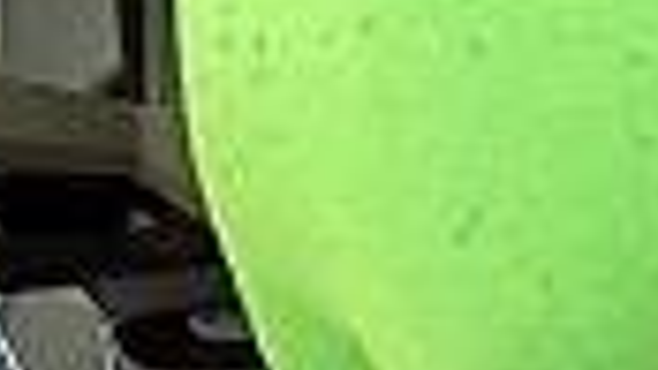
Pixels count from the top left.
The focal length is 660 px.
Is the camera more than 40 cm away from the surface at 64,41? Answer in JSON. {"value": true}
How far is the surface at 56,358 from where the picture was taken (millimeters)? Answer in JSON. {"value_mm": 532}
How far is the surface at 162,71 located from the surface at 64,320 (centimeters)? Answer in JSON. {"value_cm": 20.5}
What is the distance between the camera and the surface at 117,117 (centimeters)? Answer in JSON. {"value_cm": 26.5}
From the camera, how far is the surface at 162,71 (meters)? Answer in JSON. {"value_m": 0.533}
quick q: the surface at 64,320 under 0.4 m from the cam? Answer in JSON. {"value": false}
